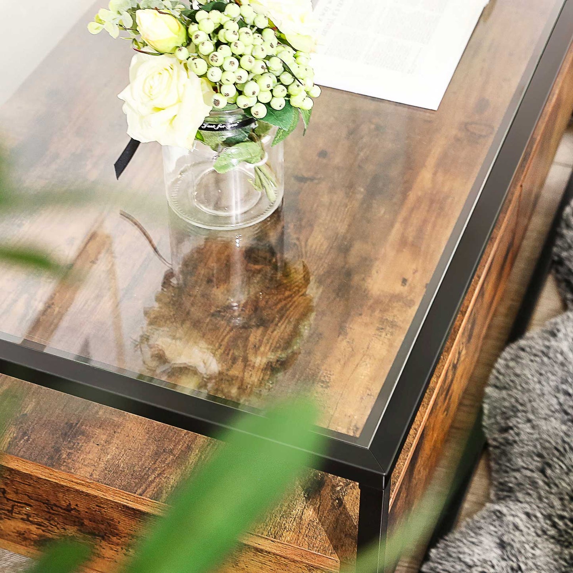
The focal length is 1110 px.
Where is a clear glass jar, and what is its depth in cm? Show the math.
Pixel: (230, 186)
Edges: (168, 195), (282, 155)
Size in the image = √((282 - 168)² + (195 - 155)²) = 121 px
True size ≈ 10.9 cm
Distance from the camera = focal length · true size / size in the image = 1110 · 10.9 / 121 = 100.0 cm
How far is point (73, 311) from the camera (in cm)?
93.0
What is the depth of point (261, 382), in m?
0.880
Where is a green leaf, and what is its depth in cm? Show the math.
Pixel: (238, 156)
Edges: (213, 165), (261, 147)
Size in the image = √((261 - 213)² + (165 - 147)²) = 51 px
True size ≈ 4.2 cm
Distance from the camera = focal length · true size / size in the image = 1110 · 4.2 / 51 = 91.4 cm
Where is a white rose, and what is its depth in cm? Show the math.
Pixel: (164, 101)
Edges: (137, 53), (192, 147)
Size in the image = √((192 - 137)² + (147 - 53)²) = 109 px
True size ≈ 8.1 cm
Distance from the camera = focal length · true size / size in the image = 1110 · 8.1 / 109 = 82.5 cm
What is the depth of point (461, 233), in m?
0.983
